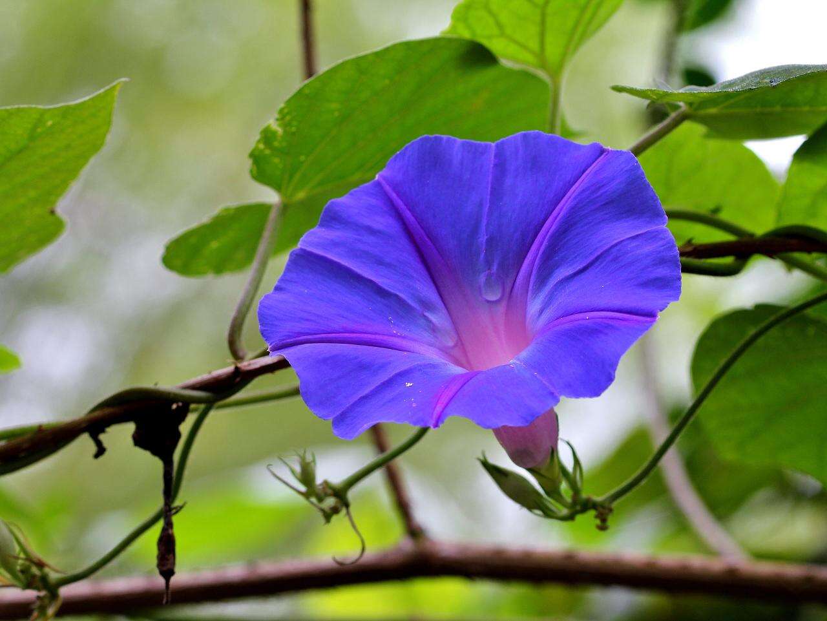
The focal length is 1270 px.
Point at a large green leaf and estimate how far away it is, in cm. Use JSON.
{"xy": [362, 136], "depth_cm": 24.7}
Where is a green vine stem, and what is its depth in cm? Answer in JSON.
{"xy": [152, 517], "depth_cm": 22.6}
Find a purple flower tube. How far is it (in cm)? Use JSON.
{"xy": [474, 287], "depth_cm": 21.8}
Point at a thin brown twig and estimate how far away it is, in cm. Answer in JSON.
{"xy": [397, 485], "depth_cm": 31.8}
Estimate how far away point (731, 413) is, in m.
0.271
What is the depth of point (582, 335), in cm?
19.3
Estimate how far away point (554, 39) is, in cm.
24.9
